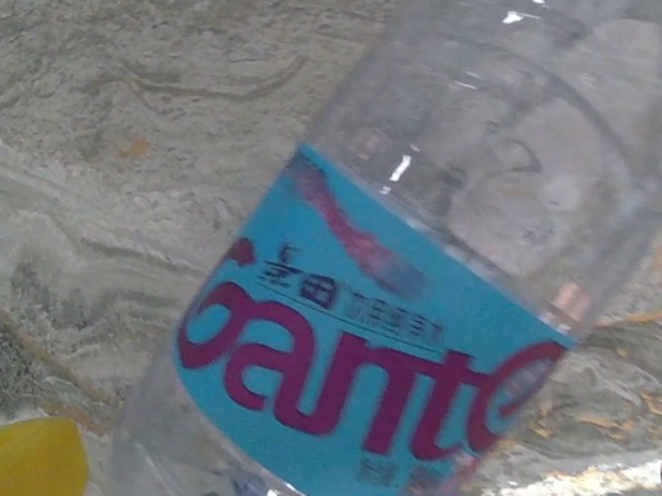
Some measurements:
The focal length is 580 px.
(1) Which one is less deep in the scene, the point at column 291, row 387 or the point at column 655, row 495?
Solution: It's the point at column 291, row 387.
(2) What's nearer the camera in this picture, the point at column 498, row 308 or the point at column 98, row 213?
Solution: The closer one is the point at column 498, row 308.
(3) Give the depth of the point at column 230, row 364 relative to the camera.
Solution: The camera is 3.8 inches from the point at column 230, row 364.
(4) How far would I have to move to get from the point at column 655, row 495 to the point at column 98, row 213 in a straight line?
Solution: Around 7.2 inches, point to point.
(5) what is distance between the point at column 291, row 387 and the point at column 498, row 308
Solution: Around 1.4 inches, point to point.
